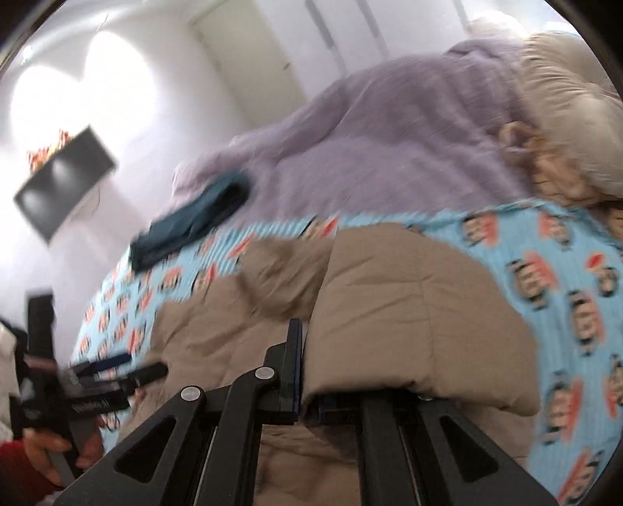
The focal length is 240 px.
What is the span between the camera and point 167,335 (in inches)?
13.47

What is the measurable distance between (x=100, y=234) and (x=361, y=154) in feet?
5.311

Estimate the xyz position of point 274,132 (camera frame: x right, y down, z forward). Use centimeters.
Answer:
(-11.1, -47.2, 75.6)

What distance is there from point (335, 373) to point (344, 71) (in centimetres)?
202.6

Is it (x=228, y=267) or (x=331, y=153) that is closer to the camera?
(x=228, y=267)

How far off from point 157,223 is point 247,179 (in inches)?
13.94

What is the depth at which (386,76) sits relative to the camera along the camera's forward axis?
47.8 cm

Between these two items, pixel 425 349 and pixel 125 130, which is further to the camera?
pixel 125 130

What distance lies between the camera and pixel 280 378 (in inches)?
3.05

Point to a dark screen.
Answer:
[66, 183]

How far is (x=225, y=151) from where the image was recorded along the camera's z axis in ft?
2.671

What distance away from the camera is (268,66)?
173.1 centimetres

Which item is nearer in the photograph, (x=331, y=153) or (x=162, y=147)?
(x=331, y=153)

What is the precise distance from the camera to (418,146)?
48.4 centimetres

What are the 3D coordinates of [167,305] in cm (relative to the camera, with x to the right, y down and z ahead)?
(-25.0, 7.4, 37.8)

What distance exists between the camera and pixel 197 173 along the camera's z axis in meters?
0.823

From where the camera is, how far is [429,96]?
0.412 metres

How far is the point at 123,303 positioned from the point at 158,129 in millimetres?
1659
